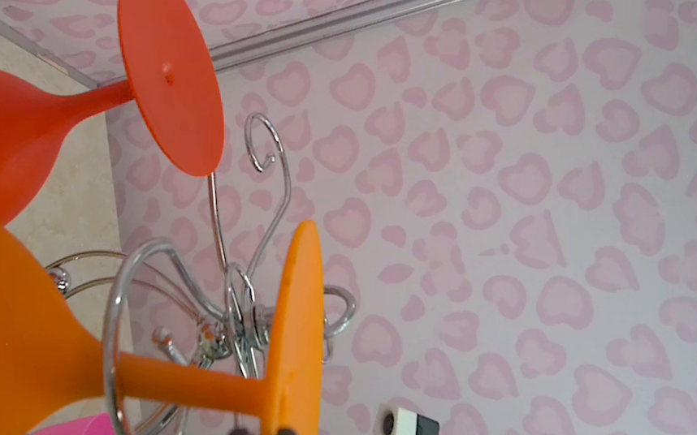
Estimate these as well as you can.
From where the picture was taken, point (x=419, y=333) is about 84.9 cm away.
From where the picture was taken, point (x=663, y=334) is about 83.7 cm away.
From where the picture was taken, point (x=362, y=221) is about 86.3 cm away.
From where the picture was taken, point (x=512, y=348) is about 84.2 cm away.
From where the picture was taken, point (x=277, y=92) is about 87.8 cm away.
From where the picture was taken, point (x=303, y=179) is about 87.0 cm away.
